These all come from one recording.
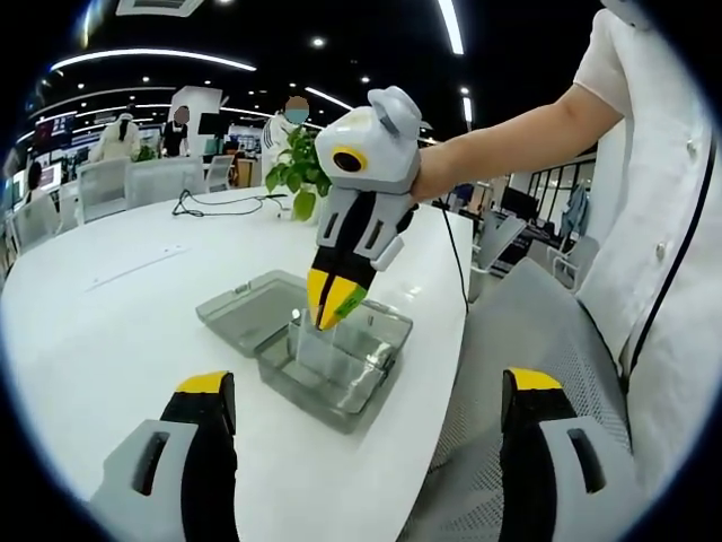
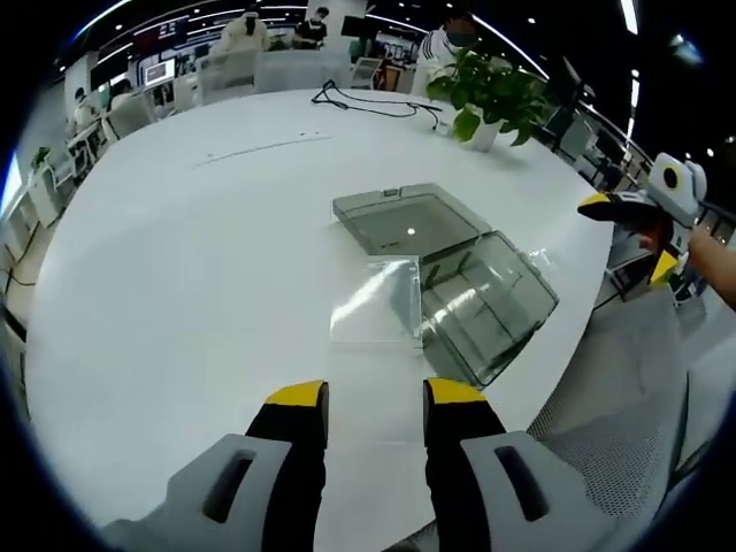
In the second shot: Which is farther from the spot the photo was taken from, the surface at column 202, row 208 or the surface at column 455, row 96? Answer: The surface at column 455, row 96 is further.
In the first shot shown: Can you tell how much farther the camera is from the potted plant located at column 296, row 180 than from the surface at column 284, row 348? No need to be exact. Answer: Roughly 408 mm farther from the camera.
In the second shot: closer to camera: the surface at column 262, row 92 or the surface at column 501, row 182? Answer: That's the surface at column 501, row 182.
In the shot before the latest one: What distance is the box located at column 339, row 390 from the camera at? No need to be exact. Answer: The box located at column 339, row 390 sits about 231 mm away.
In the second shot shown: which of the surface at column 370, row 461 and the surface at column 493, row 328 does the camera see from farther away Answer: That's the surface at column 493, row 328.
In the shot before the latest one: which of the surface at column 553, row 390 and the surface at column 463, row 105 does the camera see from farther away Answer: I think the surface at column 463, row 105.
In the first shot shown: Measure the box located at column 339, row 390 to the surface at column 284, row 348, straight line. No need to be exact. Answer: Approximately 77 mm.
